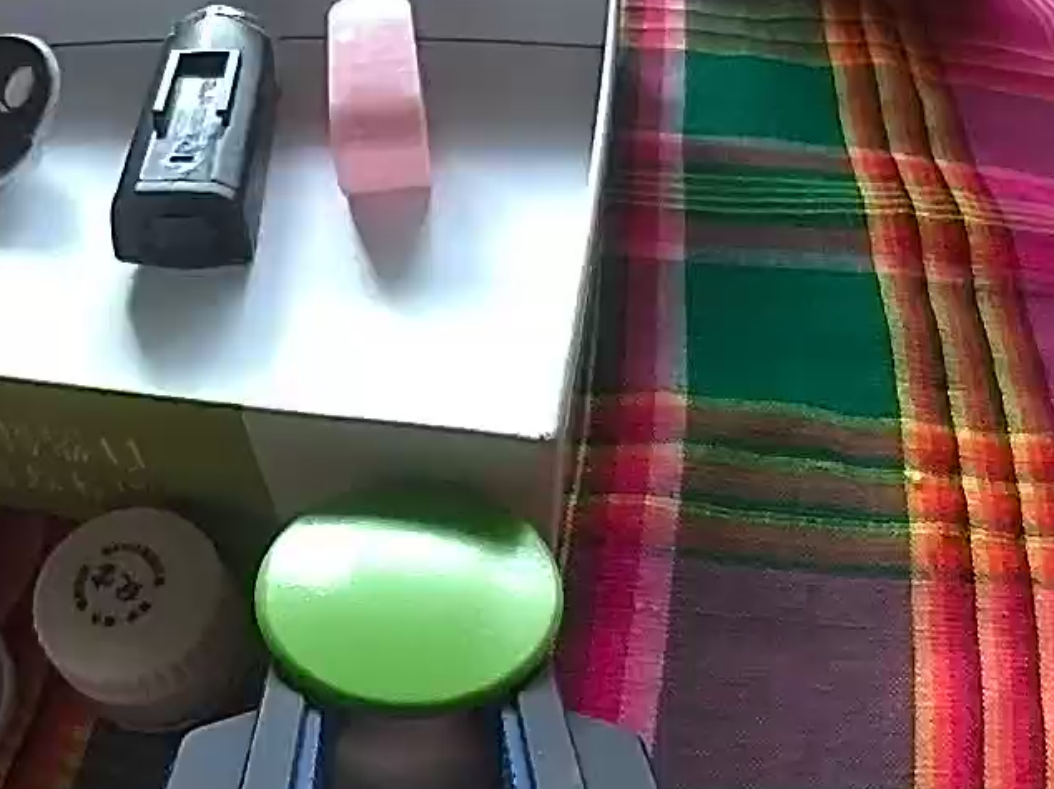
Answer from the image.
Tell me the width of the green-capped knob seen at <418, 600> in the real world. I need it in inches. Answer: 1.3
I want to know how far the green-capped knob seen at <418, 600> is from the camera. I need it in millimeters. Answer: 108
